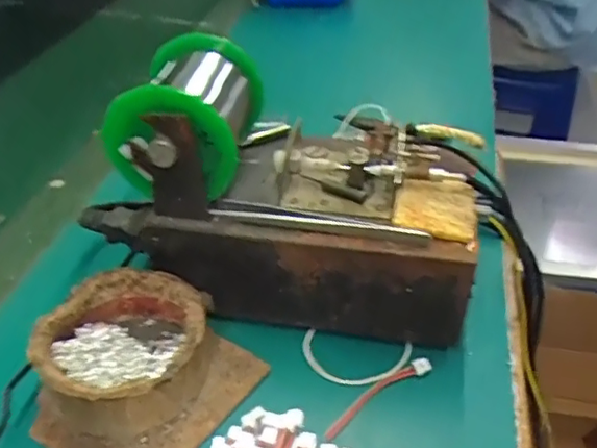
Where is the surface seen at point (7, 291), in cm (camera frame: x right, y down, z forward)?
(-18.4, 4.3, 38.6)

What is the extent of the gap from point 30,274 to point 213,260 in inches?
5.46

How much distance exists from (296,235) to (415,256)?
63 millimetres

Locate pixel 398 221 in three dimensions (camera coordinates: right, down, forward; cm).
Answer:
(5.3, -0.1, 32.2)

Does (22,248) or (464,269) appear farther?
(22,248)

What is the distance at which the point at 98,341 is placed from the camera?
33.4 cm

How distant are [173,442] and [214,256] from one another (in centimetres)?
9.8

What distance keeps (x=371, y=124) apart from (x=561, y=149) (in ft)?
2.737

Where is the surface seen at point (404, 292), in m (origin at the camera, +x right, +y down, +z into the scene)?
(0.057, 0.037, 0.329)

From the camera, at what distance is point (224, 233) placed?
0.326 meters

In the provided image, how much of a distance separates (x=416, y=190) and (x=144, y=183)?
0.152 metres

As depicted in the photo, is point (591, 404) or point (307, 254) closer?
point (307, 254)

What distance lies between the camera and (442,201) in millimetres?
340

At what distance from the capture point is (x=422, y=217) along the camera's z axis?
0.327 meters

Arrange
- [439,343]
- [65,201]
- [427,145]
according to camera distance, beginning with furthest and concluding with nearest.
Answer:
1. [65,201]
2. [427,145]
3. [439,343]

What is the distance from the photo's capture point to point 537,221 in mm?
1213

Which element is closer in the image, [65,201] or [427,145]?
[427,145]

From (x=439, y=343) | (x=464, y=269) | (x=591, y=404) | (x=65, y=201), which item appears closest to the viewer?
(x=464, y=269)

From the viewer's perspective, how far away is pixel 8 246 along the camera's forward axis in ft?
1.357

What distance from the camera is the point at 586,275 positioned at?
0.963 meters

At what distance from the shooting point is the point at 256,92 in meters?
0.361

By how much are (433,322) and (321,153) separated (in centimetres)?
11.9

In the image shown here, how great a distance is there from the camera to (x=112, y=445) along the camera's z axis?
0.296m
